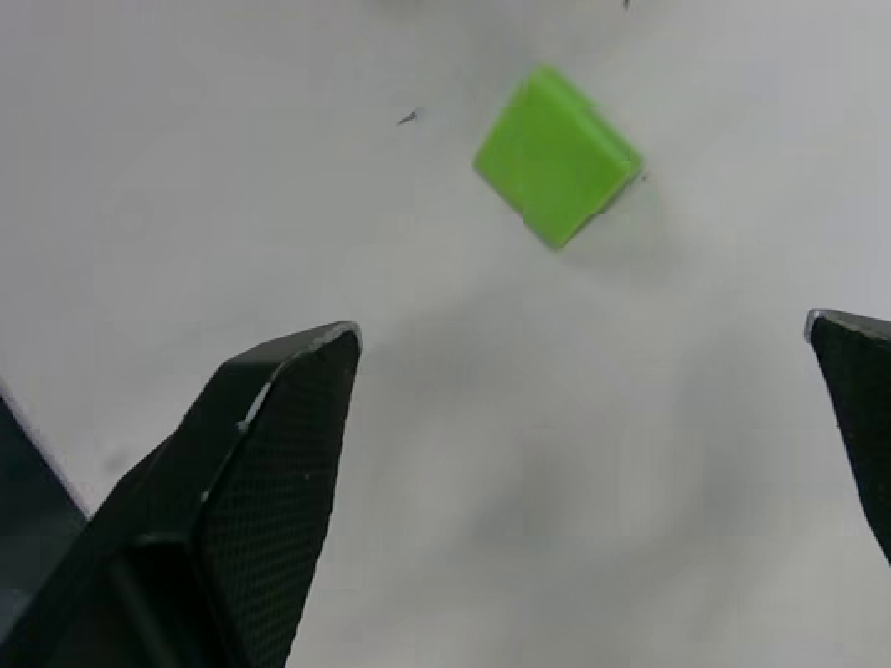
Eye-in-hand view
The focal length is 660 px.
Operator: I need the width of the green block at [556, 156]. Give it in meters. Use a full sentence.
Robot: The green block at [556, 156] measures 0.032 m across.
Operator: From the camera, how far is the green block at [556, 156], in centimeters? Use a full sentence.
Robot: From where the picture was taken, the green block at [556, 156] is about 14.3 cm away.
